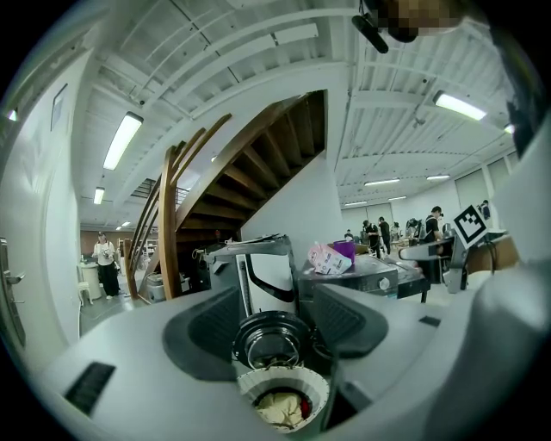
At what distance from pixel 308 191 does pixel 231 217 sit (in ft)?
4.345

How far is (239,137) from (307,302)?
4.678 ft

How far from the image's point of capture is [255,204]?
226.0 cm

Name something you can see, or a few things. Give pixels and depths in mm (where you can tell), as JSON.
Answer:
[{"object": "clothes", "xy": [281, 406]}, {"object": "basket", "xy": [256, 379]}, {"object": "door", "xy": [273, 338], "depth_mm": 542}]

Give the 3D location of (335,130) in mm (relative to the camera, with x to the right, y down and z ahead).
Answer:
(773, -1190, 1399)

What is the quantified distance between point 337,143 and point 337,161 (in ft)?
1.962

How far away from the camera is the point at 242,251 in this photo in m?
0.943

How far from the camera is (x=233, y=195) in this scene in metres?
1.653

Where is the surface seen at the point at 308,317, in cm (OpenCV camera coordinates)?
(19.8, 58.0, 66.9)

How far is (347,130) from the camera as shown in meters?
1.368

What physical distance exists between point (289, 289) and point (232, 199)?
1.270m

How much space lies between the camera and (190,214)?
125.1cm

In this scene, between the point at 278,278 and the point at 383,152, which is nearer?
the point at 278,278

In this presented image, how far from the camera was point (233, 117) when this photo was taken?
1.098m

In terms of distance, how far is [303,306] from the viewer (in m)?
0.687

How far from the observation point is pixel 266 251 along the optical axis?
0.945 m

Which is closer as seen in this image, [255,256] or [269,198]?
[255,256]

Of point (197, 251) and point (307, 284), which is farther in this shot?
point (197, 251)
